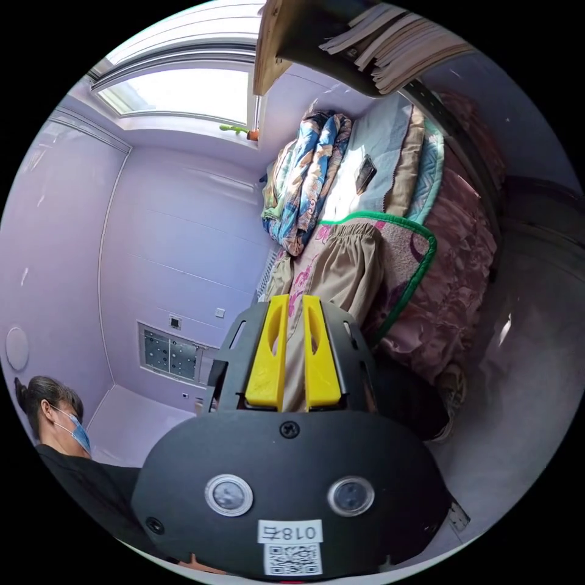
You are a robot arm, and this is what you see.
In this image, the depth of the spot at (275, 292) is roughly 73.0 centimetres.
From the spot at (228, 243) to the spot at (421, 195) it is 159.9 centimetres.
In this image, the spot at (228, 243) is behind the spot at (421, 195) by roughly 131.3 centimetres.
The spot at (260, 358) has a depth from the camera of 7.5 centimetres.
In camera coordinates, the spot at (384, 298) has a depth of 24.0 centimetres.
